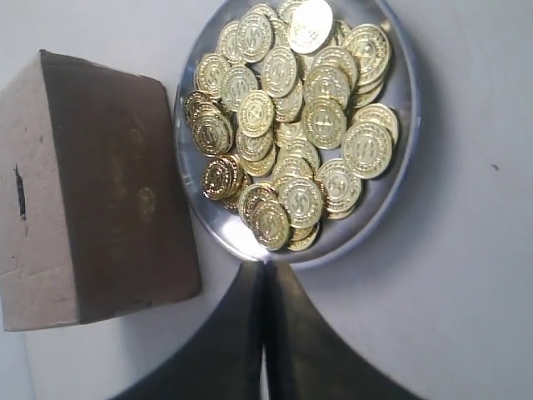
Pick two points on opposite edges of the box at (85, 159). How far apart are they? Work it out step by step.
True size ≈ 19.1 cm
Opposite edges: (74, 57), (103, 318)
Apparent size = √((103 − 74)² + (318 − 57)²) = 263 px
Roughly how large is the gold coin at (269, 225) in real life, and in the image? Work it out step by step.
True size ≈ 3.4 cm
Opposite edges: (264, 202), (276, 250)
Apparent size = √((276 − 264)² + (250 − 202)²) = 49 px
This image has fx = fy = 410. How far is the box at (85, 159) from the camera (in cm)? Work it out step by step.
Distance from the camera = focal length × true size ÷ apparent size = 410 × 19.1 ÷ 263 = 29.8 cm
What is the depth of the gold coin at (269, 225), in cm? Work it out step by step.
Distance from the camera = focal length × true size ÷ apparent size = 410 × 3.4 ÷ 49 = 28.4 cm
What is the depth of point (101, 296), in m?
0.277
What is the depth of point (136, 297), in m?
0.295
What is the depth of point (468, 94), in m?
0.217
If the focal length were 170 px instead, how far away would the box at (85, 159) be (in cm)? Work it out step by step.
Distance from the camera = focal length × true size ÷ apparent size = 170 × 19.1 ÷ 263 = 12.3 cm
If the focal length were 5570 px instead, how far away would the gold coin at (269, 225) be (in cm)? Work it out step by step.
Distance from the camera = focal length × true size ÷ apparent size = 5570 × 3.4 ÷ 49 = 386.5 cm
